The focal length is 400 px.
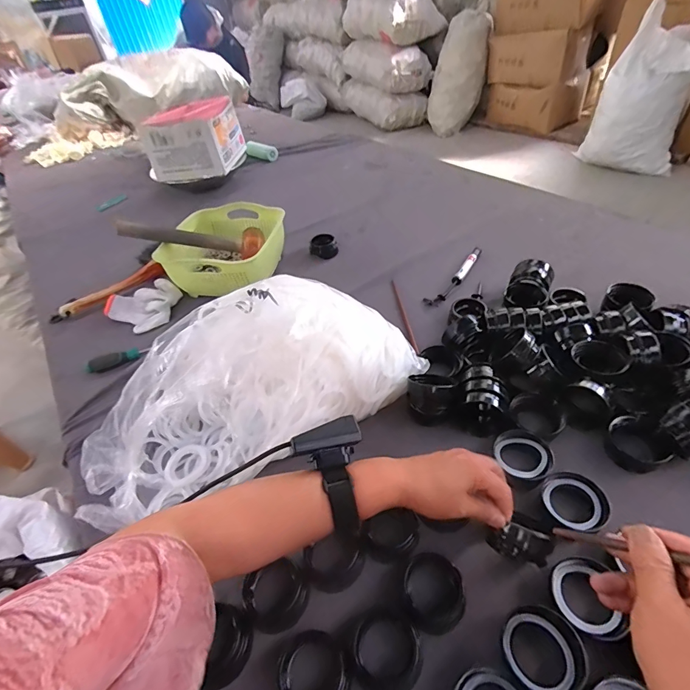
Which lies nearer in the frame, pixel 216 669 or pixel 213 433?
pixel 216 669

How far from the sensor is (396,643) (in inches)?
14.99

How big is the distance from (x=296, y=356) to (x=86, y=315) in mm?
658

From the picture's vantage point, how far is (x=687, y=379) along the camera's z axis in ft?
1.68

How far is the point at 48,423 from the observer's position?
168.4 cm

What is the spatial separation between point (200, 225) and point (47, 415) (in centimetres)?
132.1

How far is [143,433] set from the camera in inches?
17.48

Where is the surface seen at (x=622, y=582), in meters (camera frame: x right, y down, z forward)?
(0.206, 0.176, 0.295)

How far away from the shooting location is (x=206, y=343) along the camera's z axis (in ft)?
1.55

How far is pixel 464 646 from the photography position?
1.253 ft

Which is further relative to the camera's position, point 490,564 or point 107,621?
point 490,564

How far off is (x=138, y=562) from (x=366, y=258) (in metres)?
0.72

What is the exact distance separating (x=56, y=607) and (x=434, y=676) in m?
0.32

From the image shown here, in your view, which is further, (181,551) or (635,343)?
(635,343)

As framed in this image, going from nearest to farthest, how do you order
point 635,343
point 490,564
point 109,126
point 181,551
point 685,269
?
1. point 181,551
2. point 490,564
3. point 635,343
4. point 685,269
5. point 109,126

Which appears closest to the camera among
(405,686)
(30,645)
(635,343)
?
(30,645)

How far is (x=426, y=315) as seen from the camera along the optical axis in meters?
0.74

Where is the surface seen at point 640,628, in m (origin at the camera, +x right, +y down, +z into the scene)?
(0.190, 0.182, 0.254)

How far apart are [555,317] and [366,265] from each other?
0.39m

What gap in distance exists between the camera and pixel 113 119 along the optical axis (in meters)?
2.13

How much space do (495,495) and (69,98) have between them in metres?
2.67

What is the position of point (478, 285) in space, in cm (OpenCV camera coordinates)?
(25.9, -11.6, 77.2)

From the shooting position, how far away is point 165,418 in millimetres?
573
